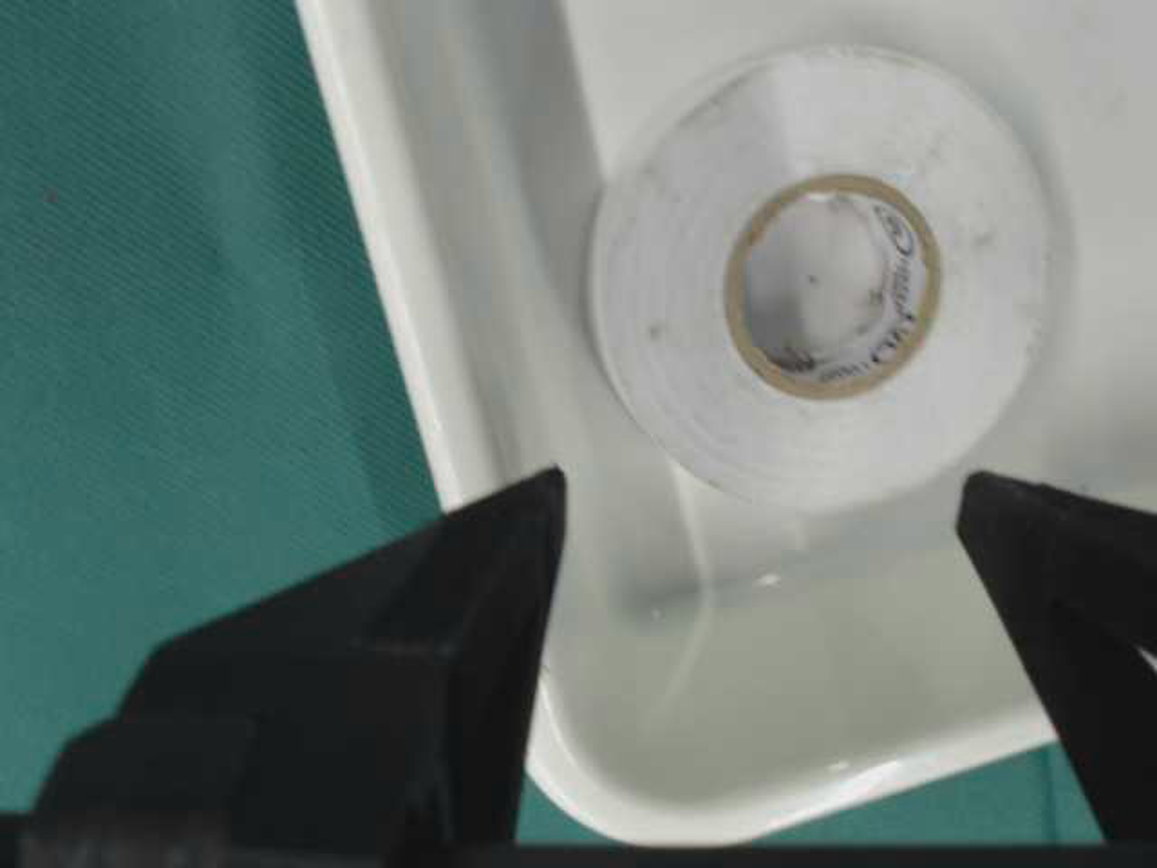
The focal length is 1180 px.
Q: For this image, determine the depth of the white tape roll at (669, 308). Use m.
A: Measured from the camera, the white tape roll at (669, 308) is 0.189 m away.
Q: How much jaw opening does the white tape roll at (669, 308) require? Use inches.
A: In reality, the white tape roll at (669, 308) is 3.0 in wide.
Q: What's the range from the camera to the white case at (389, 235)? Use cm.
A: Seen from the camera, the white case at (389, 235) lies at a depth of 15.9 cm.
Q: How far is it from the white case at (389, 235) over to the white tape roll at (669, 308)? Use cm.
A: Straight-line distance, the white case at (389, 235) to the white tape roll at (669, 308): 5.1 cm.
